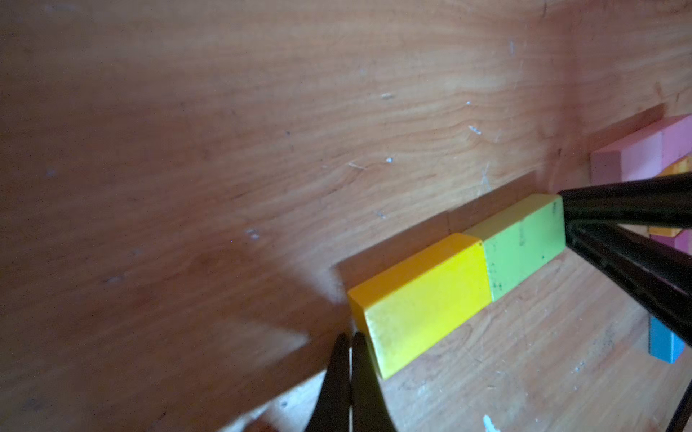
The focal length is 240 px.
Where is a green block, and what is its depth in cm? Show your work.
Position in the image: (522, 234)
Edge pixels: (505, 209), (537, 268)
Apparent span = sqrt((537 - 505)^2 + (268 - 209)^2) = 67 px
Real span: about 3.0 cm
Depth = focal length * real span / apparent span = 240 * 3.0 / 67 = 10.7 cm
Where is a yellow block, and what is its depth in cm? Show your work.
Position in the image: (409, 305)
Edge pixels: (404, 260), (445, 335)
Apparent span = sqrt((445 - 404)^2 + (335 - 260)^2) = 85 px
Real span: about 3.1 cm
Depth = focal length * real span / apparent span = 240 * 3.1 / 85 = 8.8 cm
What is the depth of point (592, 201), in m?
0.113
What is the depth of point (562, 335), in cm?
15.1
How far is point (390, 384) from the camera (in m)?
0.099
